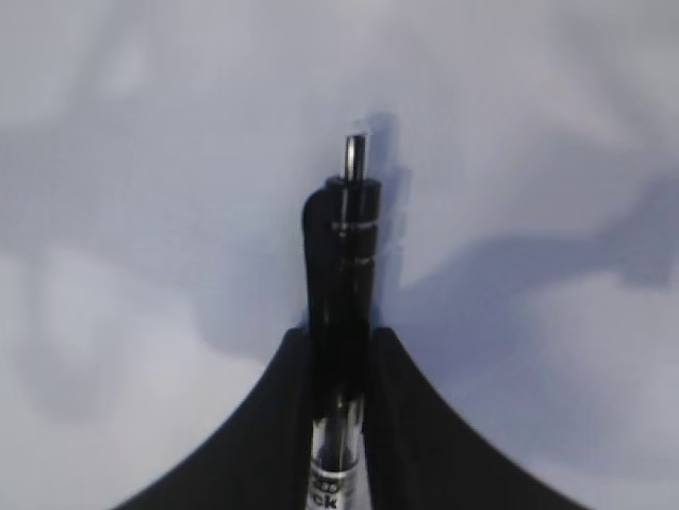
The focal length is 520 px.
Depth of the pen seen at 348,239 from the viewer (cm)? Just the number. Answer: 10.1
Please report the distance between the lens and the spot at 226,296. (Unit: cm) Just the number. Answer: 12.5
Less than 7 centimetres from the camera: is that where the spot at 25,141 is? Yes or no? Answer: no
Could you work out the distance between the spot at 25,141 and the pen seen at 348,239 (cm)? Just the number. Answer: 7.8
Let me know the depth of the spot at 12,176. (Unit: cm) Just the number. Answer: 12.1
